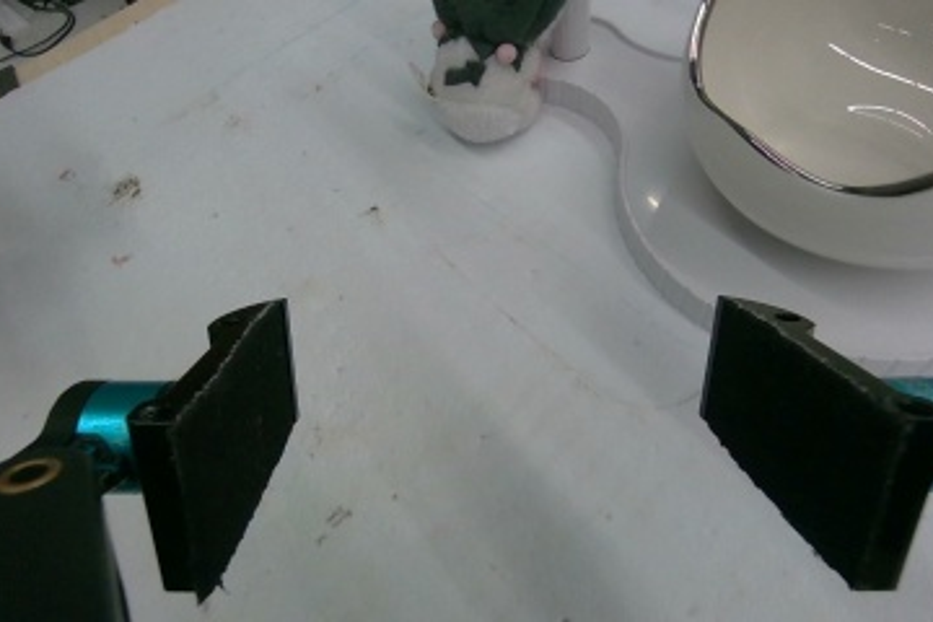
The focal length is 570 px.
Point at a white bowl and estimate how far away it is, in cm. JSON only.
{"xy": [838, 89], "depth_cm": 22.8}
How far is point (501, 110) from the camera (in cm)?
26.1
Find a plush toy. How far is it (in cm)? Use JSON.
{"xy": [480, 84], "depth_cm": 25.2}
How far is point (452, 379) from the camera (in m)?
0.22
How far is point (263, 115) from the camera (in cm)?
33.6
